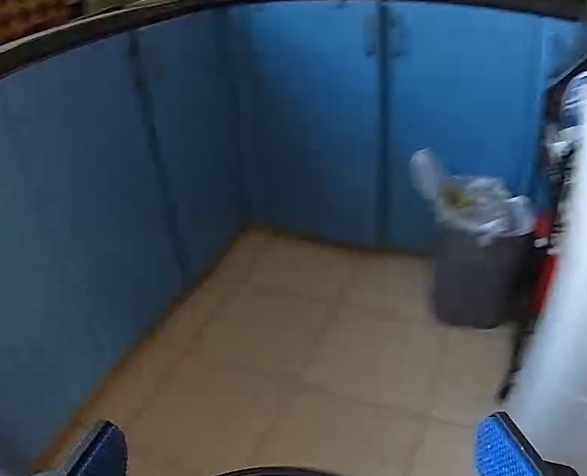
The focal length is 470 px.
pixel (183, 10) depth (from camera)	106.0 cm
3D distance between pixel (142, 474) and pixel (358, 269)	82.4 cm
camera depth of pixel (164, 74)	104.6 cm
distance from camera to pixel (142, 474)	83.2 cm
